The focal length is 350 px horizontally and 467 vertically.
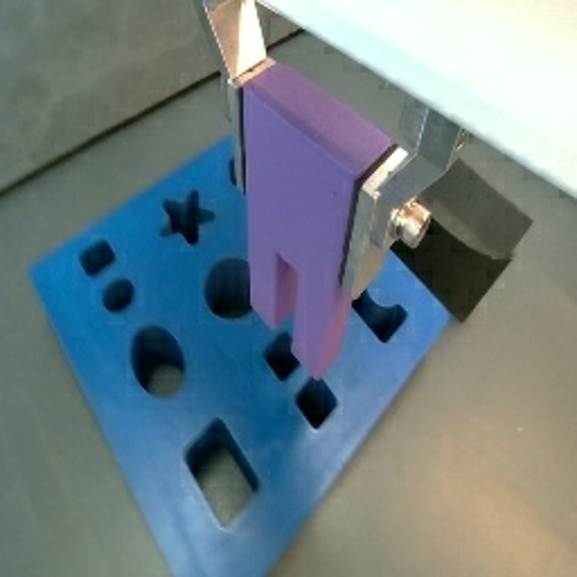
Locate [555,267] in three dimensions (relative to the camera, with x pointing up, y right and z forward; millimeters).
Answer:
(19, 286, 365)

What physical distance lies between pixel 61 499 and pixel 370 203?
10.11 inches

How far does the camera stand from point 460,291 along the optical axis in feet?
1.028

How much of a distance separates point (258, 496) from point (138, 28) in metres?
0.391

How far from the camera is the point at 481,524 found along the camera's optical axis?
0.836 feet

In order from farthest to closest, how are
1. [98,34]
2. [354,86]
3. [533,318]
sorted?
1. [354,86]
2. [98,34]
3. [533,318]

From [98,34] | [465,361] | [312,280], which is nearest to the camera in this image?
[312,280]

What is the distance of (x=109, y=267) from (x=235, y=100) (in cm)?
20.6

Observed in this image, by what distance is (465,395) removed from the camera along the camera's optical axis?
0.296 m

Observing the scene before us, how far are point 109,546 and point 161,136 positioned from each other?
0.309 meters

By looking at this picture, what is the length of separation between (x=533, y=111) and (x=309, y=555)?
0.238 metres

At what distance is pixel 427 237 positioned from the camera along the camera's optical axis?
31.8cm

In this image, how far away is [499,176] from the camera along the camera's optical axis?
417 mm

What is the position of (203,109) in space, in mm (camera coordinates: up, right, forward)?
(165, -94, 425)

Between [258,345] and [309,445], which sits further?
[258,345]

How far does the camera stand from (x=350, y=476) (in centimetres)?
26.2

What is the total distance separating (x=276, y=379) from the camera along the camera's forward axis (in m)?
0.237

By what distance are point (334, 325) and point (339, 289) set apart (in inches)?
0.78

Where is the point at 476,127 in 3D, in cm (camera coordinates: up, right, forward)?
(2.5, 3.9, 7.1)

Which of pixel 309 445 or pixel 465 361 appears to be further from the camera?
pixel 465 361

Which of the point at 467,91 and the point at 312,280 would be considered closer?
the point at 467,91

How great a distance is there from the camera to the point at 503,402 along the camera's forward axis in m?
0.296

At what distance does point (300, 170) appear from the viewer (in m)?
0.125
